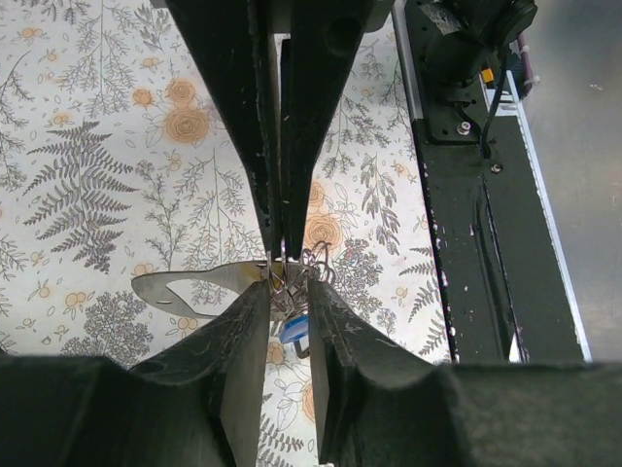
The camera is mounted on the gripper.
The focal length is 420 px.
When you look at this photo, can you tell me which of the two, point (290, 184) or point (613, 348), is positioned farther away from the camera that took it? point (613, 348)
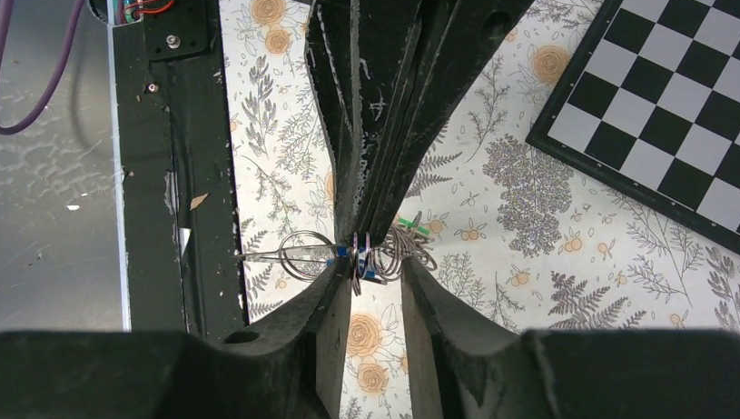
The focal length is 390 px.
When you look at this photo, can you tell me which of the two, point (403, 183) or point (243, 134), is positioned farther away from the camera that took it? point (243, 134)
